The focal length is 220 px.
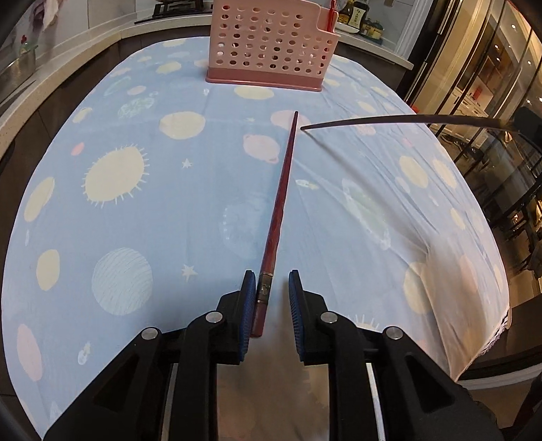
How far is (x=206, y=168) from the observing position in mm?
169

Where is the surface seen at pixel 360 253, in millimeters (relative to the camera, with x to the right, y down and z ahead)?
(68, 25, 154)

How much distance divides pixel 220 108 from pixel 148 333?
9.05 inches

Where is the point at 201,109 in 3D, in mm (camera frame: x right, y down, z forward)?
(-78, -125, 212)

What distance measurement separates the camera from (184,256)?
5.10 inches

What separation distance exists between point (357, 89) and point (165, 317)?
461 mm

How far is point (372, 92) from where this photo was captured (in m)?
0.361

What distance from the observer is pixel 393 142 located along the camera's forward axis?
0.846 feet

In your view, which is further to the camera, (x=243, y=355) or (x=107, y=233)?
(x=107, y=233)

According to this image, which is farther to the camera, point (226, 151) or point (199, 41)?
point (199, 41)

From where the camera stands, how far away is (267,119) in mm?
221

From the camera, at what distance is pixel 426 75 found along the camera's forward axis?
0.676 metres

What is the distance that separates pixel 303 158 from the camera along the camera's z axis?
0.642 ft

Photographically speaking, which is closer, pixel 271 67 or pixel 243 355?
pixel 243 355

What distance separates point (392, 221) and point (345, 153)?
87 mm

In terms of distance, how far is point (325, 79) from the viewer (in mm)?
333

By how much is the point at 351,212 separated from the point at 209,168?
12.4 centimetres
